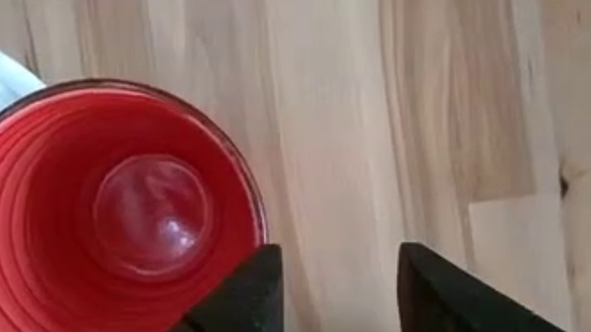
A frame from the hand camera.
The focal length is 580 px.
Which vertical rule-of-thirds line is the red mug nearer to: right or left? Left
Seen from the wrist camera, if a straight sideways move brings the gripper against the red mug, which side of the red mug, right or left, stays untouched? Left
